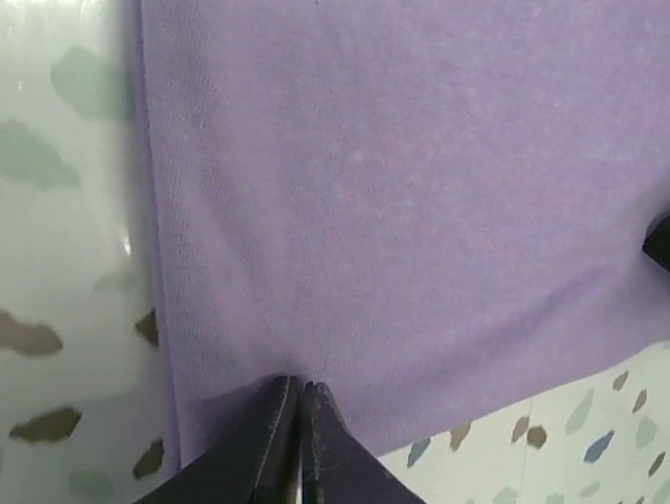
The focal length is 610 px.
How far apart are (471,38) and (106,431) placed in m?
0.129

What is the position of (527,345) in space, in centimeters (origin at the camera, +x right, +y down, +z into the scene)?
(6.3, 3.1, 19.6)

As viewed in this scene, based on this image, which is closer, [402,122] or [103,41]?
[103,41]

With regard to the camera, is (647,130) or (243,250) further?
(647,130)

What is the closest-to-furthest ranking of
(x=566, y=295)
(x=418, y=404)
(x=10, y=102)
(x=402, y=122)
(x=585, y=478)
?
(x=10, y=102), (x=402, y=122), (x=418, y=404), (x=566, y=295), (x=585, y=478)

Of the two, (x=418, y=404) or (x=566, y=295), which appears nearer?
(x=418, y=404)

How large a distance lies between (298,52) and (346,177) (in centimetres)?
3.0

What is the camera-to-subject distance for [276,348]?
146mm

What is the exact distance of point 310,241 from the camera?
0.475ft

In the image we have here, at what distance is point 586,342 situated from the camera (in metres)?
0.216

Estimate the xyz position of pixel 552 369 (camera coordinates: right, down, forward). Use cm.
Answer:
(7.5, 4.1, 20.8)

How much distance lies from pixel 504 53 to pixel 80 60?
0.107 metres

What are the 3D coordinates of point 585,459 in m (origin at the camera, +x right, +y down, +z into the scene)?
(0.104, 0.087, 0.247)

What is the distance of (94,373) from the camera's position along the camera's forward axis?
0.410 feet

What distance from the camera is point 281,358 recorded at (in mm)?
148

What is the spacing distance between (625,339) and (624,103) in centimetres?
9.0

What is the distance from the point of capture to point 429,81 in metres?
0.153

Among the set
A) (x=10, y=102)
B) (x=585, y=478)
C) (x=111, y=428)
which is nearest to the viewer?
(x=10, y=102)

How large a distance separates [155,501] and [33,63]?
0.255 ft

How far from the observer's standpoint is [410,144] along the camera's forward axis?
15.4cm

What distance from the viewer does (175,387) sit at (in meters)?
0.135

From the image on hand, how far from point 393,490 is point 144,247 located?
73 millimetres

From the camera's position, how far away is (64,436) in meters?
0.125
